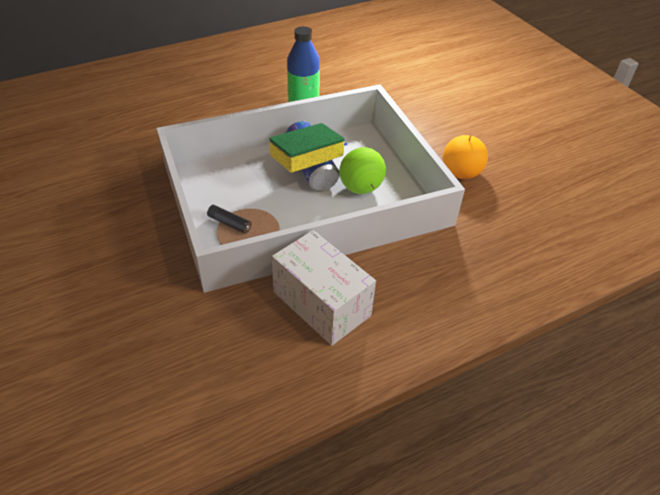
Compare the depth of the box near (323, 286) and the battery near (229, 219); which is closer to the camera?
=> The box.
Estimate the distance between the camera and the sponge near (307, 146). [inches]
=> 35.5 inches.
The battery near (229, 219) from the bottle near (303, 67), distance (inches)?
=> 12.2 inches.
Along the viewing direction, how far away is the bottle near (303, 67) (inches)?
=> 39.5 inches.
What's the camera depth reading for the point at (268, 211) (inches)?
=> 36.6 inches.
